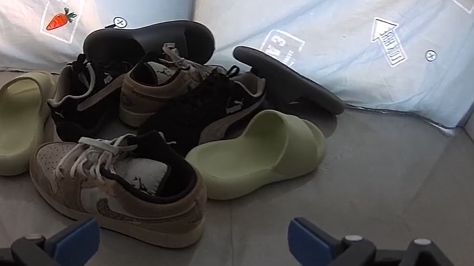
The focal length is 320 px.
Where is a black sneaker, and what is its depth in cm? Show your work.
Pixel: (200, 116)
Edge pixels: (190, 90), (224, 137)
Span in the image = sqrt((224 - 190)^2 + (137 - 90)^2) = 58 px
Real span ≈ 8.8 cm
Depth = focal length * real span / span in the image = 320 * 8.8 / 58 = 48.6 cm
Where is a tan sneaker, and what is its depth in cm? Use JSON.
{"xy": [131, 183], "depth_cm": 33.4}
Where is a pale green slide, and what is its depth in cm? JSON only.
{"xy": [21, 109], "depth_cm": 46.9}
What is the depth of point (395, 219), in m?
0.464
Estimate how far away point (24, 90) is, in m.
0.496
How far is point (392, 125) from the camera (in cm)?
69.4
